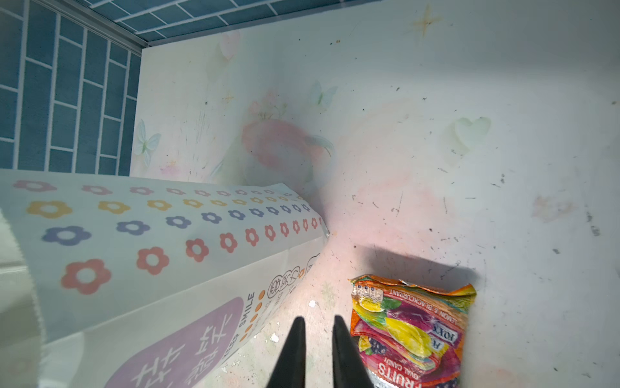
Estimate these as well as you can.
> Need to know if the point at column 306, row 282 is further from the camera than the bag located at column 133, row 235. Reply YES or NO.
YES.
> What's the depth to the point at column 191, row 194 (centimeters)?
17.2
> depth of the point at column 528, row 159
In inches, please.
8.7
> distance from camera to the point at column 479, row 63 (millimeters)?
240
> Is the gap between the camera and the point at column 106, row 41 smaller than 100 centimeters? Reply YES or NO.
YES.
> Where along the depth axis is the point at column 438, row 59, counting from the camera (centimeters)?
25.8
